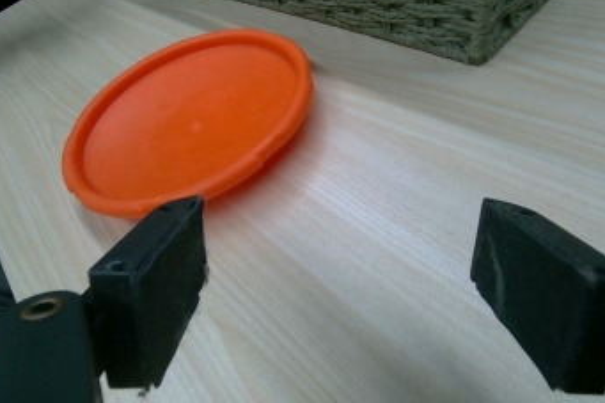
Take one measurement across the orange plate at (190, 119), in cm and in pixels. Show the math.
Actual size ≈ 14.8 cm
Edges: (66, 184), (307, 63)
Size in pixels = √((307 - 66)² + (184 - 63)²) = 270 px
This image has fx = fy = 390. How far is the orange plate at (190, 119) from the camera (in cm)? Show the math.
Depth = focal length × actual size / size in pixels = 390 × 14.8 / 270 = 21.4 cm
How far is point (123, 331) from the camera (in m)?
0.066
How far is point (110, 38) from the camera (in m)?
0.370
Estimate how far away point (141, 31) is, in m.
0.361
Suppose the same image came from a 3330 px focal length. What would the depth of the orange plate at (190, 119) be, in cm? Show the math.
Depth = focal length × actual size / size in pixels = 3330 × 14.8 / 270 = 182.5 cm
